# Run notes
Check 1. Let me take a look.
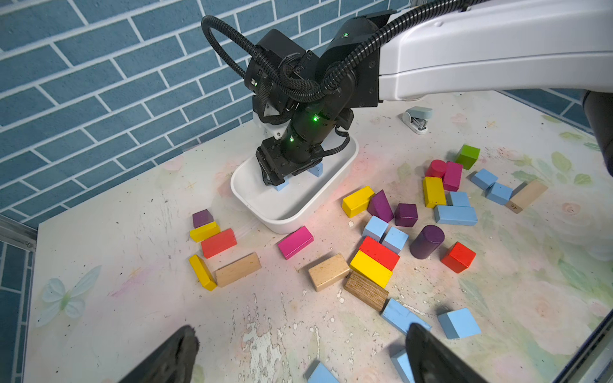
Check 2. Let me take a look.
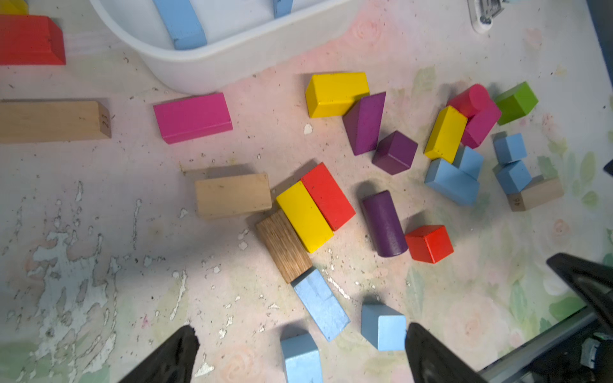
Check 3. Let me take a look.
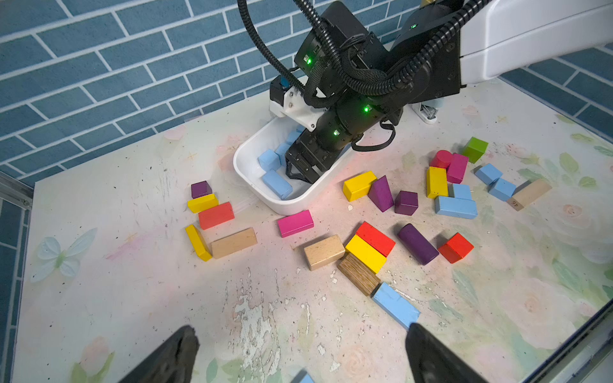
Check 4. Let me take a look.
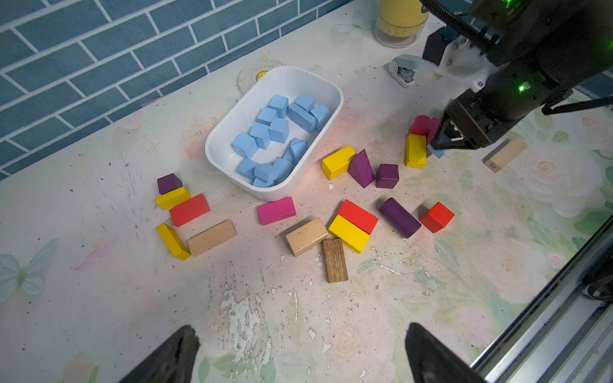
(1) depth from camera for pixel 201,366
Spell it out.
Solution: twenty-nine centimetres
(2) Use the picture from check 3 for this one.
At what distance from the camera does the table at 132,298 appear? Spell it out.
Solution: thirty-four centimetres
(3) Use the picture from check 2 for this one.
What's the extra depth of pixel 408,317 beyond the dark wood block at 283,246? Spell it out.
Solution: four centimetres
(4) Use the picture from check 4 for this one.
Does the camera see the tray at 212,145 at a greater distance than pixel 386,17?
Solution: no
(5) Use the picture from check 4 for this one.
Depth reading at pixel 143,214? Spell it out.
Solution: thirty-eight centimetres
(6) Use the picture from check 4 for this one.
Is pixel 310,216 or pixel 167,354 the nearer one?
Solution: pixel 167,354
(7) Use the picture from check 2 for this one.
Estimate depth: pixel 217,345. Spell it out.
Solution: nineteen centimetres
